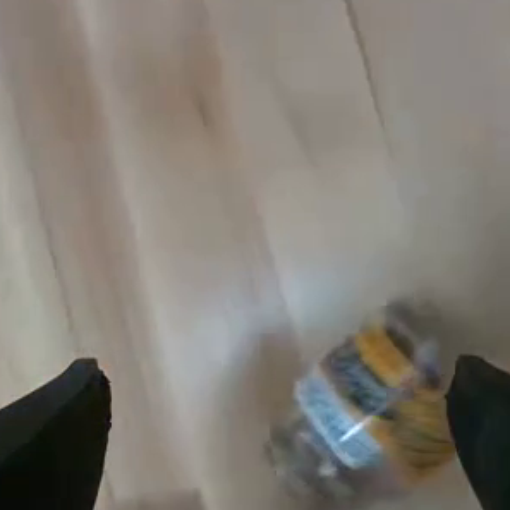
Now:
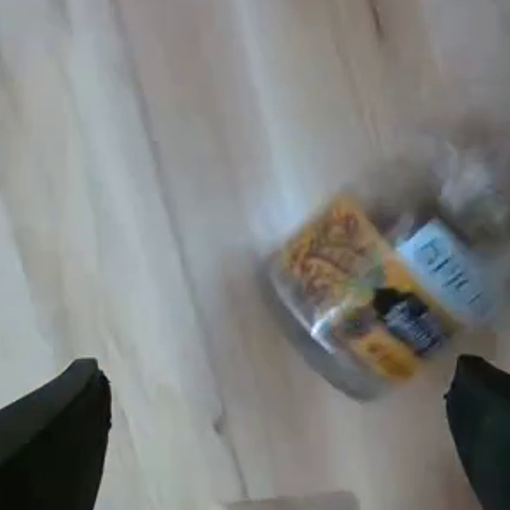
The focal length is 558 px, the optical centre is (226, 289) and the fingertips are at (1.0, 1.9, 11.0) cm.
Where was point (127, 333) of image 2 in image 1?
[19, 366]
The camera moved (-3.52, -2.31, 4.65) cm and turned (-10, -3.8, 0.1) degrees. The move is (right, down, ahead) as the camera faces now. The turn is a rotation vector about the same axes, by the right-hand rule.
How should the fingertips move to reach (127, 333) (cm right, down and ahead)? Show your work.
Match in image 1: (19, 366)
Lens distortion: small
With the camera's turn undone = (19, 366) rotated by (10, 3.8, -0.1) degrees = (62, 268)
Parallax in x = 62 − 127 = -65 px
Pixels from centre = 62 − 226 = -164 px
Depth = (focal length × move right − pixels from centre × move ahead) ÷ parallax = (558 × (-3.52) − (-164) × 4.65) ÷ (-65) = (-1964.16 − (-762.6)) ÷ (-65) = -1201.56 ÷ (-65) = 18.5 cm
Right of the camera = (x − centre x) × depth ÷ focal length = (127 − 226) × 18.5 ÷ 558 = -3.3 cm
Down from the camera = (y − centre y) × depth ÷ focal length = (333 − 289) × 18.5 ÷ 558 = 1.5 cm
From the fingertips = (right, down, depth) − fingertips = (-3.3, 1.5, 18.5) − (1.0, 1.9, 11.0) = (-4.3, -0.4, 7.5) cm
Would the fingertips close on that exact spot? no
